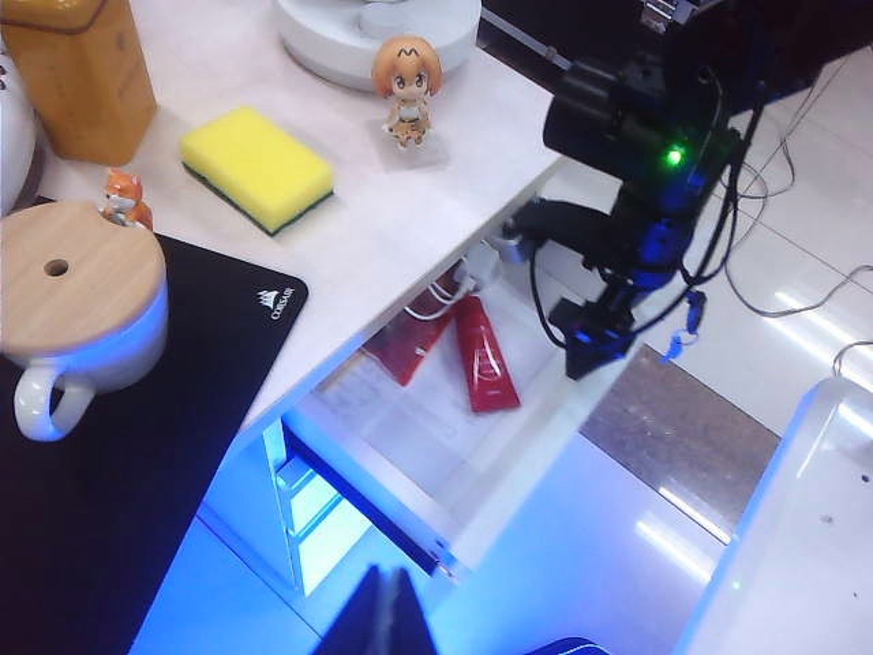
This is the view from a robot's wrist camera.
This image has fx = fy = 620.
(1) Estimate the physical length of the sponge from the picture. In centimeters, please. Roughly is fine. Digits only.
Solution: 10
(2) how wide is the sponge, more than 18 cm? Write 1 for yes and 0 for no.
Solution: 0
